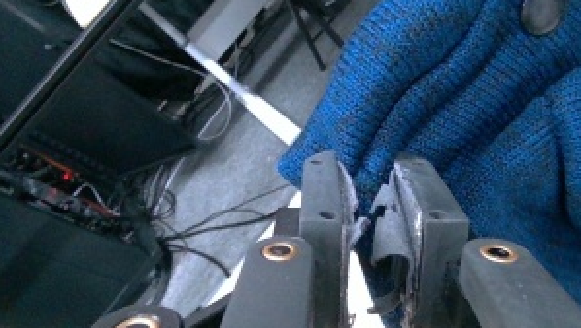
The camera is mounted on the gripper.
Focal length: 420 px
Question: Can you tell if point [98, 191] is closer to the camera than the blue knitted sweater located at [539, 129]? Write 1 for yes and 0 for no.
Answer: 0

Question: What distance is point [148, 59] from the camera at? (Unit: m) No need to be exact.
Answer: roughly 1.8 meters

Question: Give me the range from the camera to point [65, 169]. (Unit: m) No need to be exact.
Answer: roughly 1.8 meters

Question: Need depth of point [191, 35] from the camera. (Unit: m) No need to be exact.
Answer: roughly 1.6 meters

